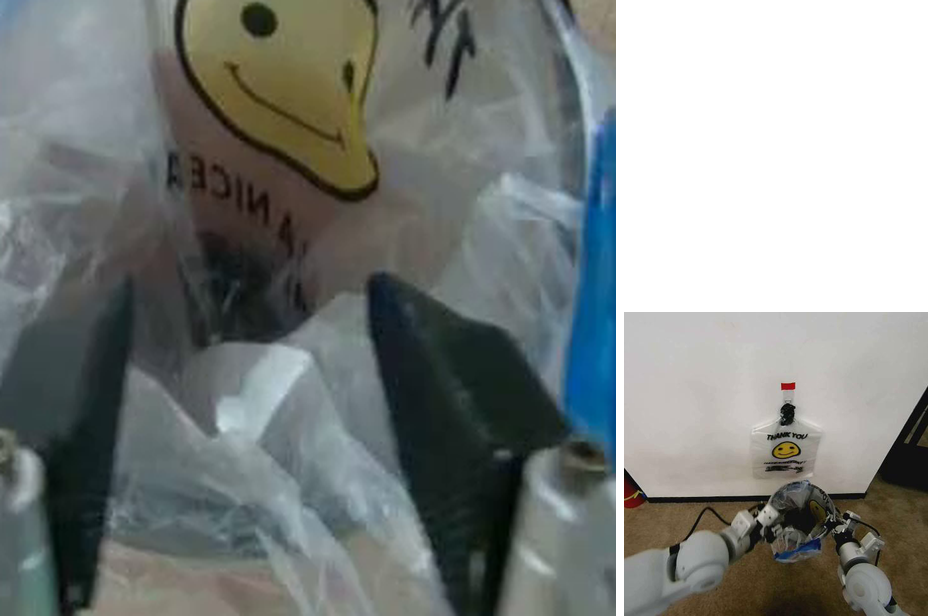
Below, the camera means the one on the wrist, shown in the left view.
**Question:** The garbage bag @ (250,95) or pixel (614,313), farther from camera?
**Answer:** The garbage bag @ (250,95), I'd say.

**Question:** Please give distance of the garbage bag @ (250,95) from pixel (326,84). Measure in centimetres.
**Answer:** It's about 3.9 centimetres.

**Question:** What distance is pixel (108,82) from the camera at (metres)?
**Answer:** 0.283 metres.

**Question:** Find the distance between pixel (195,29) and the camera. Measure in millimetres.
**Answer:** Maybe 303 millimetres.

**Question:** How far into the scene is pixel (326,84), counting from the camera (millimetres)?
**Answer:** 308 millimetres.

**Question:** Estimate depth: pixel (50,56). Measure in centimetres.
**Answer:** 25.5 centimetres from the camera.

